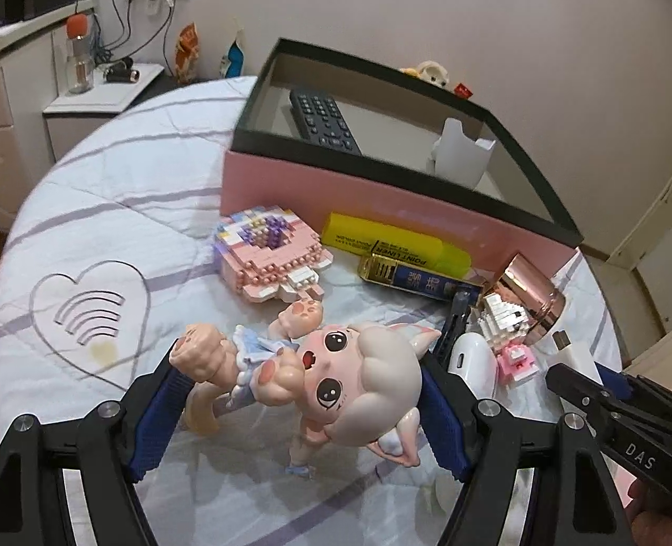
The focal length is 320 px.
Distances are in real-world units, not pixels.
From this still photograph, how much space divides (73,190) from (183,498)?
187mm

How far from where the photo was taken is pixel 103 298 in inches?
4.88

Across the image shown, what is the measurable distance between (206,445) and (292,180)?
0.136m

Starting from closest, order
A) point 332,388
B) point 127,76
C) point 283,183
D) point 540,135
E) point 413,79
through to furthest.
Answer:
point 332,388 → point 283,183 → point 413,79 → point 127,76 → point 540,135

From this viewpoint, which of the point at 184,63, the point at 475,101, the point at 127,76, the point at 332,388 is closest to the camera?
the point at 332,388

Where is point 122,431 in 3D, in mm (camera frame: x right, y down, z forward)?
(-50, 40, 59)

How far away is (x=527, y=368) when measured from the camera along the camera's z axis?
0.152 m

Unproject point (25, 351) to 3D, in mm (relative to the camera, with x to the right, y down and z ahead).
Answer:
(-138, 39, 93)

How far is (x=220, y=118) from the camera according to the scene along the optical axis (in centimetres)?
24.6

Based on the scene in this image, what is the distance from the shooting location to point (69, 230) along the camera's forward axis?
0.441ft

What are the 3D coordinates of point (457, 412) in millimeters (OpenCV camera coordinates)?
(32, 36, 75)

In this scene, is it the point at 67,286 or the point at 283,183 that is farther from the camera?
the point at 283,183

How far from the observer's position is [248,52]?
3.012 feet

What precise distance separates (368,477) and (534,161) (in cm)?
180.0

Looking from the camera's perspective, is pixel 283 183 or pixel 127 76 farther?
pixel 127 76

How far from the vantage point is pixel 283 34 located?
0.883 m

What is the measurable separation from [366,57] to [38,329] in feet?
4.026

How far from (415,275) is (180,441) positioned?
14.6cm

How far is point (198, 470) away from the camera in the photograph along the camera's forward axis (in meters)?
0.100

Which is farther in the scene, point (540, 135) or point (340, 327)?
point (540, 135)

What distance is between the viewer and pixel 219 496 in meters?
0.096

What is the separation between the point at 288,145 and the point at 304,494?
16.1 cm

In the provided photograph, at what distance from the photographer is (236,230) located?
0.499 ft
